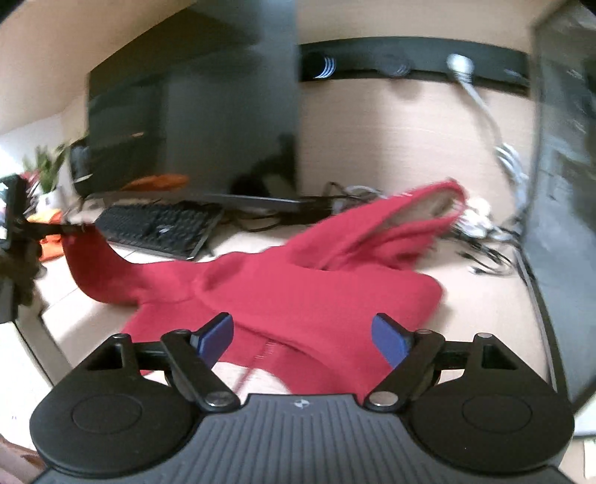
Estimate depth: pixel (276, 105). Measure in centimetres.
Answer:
35.7
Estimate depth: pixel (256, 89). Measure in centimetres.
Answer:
35.8
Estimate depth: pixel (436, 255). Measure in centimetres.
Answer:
44.2
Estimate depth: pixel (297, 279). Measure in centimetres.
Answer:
33.9
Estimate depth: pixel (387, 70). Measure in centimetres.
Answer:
39.8
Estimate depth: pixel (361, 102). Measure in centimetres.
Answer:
47.7
